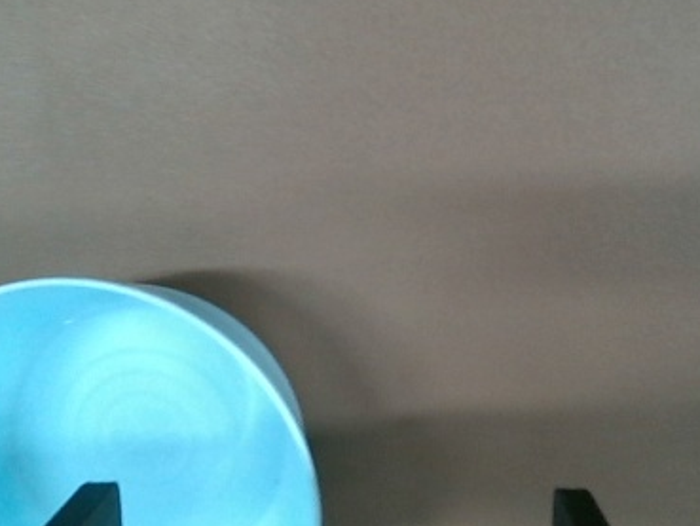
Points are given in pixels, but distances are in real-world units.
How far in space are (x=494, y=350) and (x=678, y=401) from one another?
5.6 cm

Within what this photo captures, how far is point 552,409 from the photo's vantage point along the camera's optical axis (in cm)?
21.6

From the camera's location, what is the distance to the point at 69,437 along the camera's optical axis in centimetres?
22.9

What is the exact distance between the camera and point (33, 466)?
0.757 feet

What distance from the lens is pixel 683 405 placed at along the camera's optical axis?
212 millimetres

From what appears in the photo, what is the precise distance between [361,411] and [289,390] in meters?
0.027

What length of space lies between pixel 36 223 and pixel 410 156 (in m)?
0.112

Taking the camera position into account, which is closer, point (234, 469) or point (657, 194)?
point (657, 194)

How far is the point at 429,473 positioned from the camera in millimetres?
224

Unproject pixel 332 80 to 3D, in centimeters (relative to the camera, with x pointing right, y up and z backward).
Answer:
(-0.5, 5.1, -20.6)

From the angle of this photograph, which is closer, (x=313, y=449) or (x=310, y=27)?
(x=310, y=27)

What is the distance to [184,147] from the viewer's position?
0.213 m

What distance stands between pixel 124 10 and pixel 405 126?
0.086 meters

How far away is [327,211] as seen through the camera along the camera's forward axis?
212mm

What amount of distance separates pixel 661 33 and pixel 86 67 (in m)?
0.162

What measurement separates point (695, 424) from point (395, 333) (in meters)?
0.093

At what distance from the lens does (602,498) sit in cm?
22.0

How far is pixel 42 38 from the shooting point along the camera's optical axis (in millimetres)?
212

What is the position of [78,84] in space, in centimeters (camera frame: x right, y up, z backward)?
(-7.8, 5.1, -21.3)

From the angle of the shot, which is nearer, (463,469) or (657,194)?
(657,194)

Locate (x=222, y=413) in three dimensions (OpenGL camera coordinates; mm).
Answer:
(-37, -44, -222)
